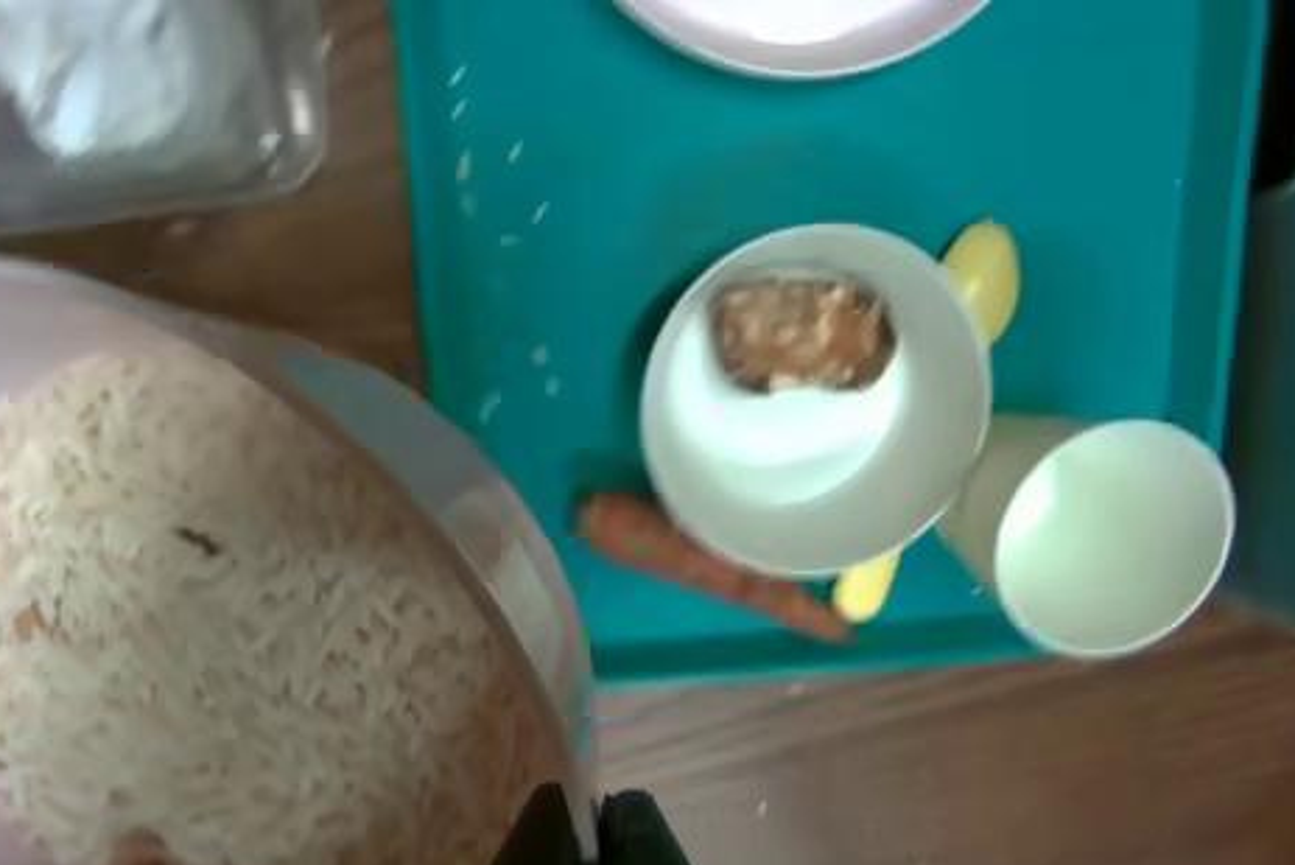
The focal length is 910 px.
**Question:** For my lab report, what is the width of the brown scrap seen at <798, 331>?
**Answer:** 39 mm

**Question:** wondering how long the brown scrap seen at <798, 331> is
**Answer:** 67 mm

**Question:** The yellow spoon seen at <980, 272> and the napkin seen at <116, 68>: which is further from the camera?
**Answer:** The yellow spoon

**Question:** Let me check the distance from the napkin seen at <116, 68> to the yellow spoon seen at <980, 272>.
**Answer:** 299 mm

**Question:** depth of the brown scrap seen at <798, 331>
**Answer:** 323 mm

